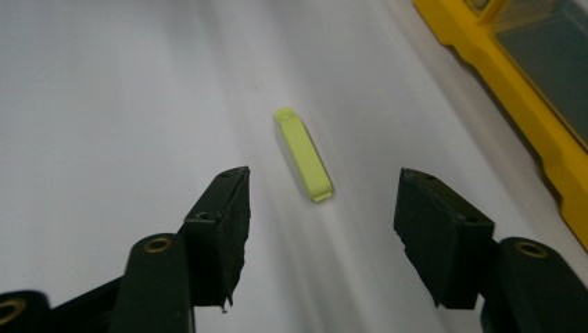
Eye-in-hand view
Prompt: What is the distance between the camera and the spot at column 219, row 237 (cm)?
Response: 6.9 centimetres.

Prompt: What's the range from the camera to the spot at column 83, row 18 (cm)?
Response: 23.8 centimetres.

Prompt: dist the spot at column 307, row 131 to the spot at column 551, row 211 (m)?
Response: 0.154 metres.

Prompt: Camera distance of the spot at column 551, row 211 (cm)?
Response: 17.8 centimetres.

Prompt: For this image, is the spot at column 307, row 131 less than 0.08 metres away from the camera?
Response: No.

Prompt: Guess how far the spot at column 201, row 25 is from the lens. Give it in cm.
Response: 23.7 centimetres.

